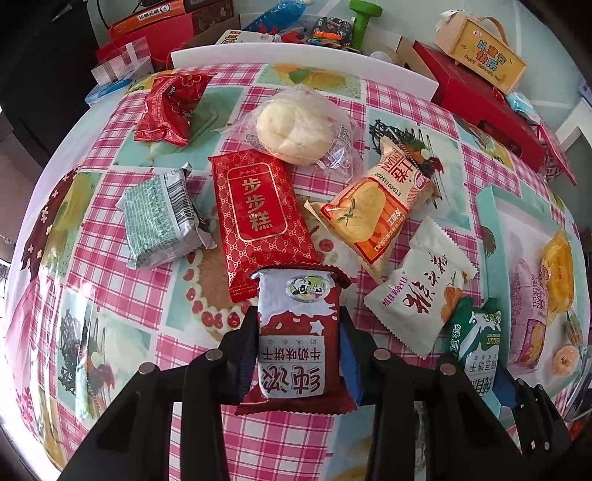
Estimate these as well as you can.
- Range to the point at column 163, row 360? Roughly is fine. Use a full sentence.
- Along the camera's viewing axis, the point at column 163, row 360 is 12 cm out.
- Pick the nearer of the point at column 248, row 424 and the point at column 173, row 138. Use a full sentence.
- Between the point at column 248, row 424 and the point at column 173, row 138, the one closer to the camera is the point at column 248, row 424.
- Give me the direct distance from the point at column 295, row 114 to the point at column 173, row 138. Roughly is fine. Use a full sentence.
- The point at column 295, row 114 and the point at column 173, row 138 sit about 12 cm from each other.
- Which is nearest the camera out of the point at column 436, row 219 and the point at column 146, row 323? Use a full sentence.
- Between the point at column 436, row 219 and the point at column 146, row 323, the lens is nearest to the point at column 146, row 323.
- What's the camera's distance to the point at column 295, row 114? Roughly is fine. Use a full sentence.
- The camera is separated from the point at column 295, row 114 by 13 cm.
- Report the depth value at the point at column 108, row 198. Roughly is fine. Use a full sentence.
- The range from the camera to the point at column 108, row 198 is 16 cm.
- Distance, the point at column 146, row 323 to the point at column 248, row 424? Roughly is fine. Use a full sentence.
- The segment joining the point at column 146, row 323 and the point at column 248, row 424 has a length of 10 cm.
